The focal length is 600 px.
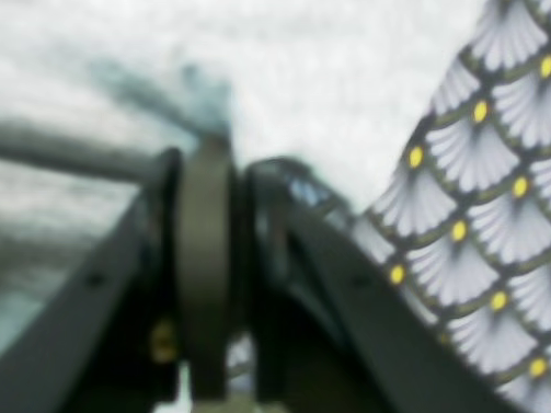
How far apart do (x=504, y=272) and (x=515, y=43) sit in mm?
74

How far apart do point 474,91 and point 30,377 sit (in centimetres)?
17.1

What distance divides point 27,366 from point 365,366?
0.038 meters

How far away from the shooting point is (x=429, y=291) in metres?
0.204

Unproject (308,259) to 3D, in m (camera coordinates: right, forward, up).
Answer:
(0.005, 0.088, -0.008)

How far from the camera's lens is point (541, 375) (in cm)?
21.4

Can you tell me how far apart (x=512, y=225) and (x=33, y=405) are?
0.591 ft

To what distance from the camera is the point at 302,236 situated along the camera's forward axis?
0.300 ft

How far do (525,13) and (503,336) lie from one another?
0.348ft

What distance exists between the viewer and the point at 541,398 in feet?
0.706

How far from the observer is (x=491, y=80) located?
19.9 centimetres

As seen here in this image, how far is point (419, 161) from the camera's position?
19.9 centimetres

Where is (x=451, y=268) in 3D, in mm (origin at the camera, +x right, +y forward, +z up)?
(58, 205, -21)

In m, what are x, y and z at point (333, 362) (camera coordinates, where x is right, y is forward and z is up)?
(0.007, 0.077, -0.020)

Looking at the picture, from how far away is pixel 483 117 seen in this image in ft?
0.657

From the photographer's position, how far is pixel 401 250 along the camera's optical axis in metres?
0.201

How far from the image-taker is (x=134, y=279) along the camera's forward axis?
83mm
